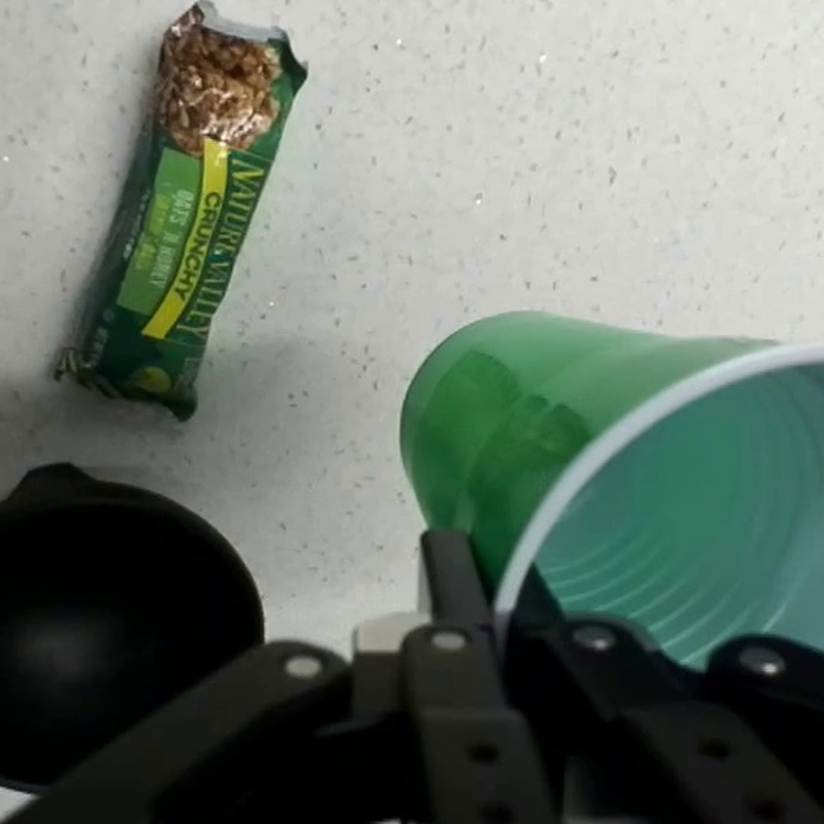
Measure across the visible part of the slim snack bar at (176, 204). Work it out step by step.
Actual size ≈ 4.2 cm
Opposite edges: (124, 187), (247, 229)
Apparent size = √((247 − 124)² + (229 − 187)²) = 130 px
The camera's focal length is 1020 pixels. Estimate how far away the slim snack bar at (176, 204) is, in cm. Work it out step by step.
Depth = focal length × actual size / apparent size = 1020 × 4.2 / 130 = 33.0 cm
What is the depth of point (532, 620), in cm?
14.1
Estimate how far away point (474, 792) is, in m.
0.094
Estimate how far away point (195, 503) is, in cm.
40.2
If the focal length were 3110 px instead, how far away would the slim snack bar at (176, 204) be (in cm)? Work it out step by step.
Depth = focal length × actual size / apparent size = 3110 × 4.2 / 130 = 100.5 cm
